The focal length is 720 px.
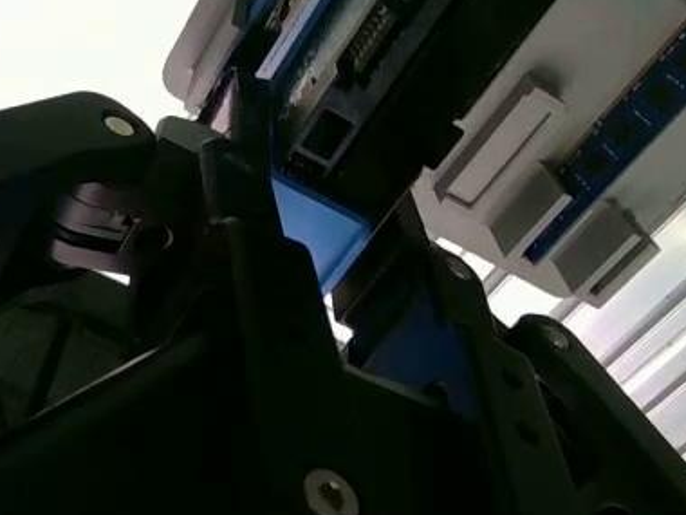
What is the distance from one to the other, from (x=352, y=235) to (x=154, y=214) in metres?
0.04

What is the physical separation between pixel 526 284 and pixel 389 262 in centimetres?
22.3

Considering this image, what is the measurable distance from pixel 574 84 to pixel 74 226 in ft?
0.73

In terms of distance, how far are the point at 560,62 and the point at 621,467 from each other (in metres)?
0.20

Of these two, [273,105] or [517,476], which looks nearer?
[517,476]

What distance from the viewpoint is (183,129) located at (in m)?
0.12

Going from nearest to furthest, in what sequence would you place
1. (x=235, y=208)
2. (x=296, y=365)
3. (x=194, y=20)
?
1. (x=296, y=365)
2. (x=235, y=208)
3. (x=194, y=20)

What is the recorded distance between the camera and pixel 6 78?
0.26 metres

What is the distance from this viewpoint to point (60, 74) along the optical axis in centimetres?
26.3

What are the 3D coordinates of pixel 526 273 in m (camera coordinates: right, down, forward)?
(0.079, 0.006, 0.324)

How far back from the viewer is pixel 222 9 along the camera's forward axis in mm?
247

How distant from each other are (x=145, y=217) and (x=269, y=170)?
0.02 meters

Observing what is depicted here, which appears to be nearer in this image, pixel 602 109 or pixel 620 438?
pixel 620 438

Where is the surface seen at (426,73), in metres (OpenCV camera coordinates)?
(0.014, -0.030, 0.118)

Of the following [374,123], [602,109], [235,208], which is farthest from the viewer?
[602,109]

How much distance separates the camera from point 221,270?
8.8 cm

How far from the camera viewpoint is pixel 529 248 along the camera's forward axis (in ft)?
0.96

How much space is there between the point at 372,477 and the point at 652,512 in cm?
4.9

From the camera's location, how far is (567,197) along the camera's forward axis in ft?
0.91

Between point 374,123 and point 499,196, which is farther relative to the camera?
point 499,196

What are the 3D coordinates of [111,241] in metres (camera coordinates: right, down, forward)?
(-0.035, -0.002, 0.105)

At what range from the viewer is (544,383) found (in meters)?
0.12

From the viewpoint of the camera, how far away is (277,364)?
77 millimetres
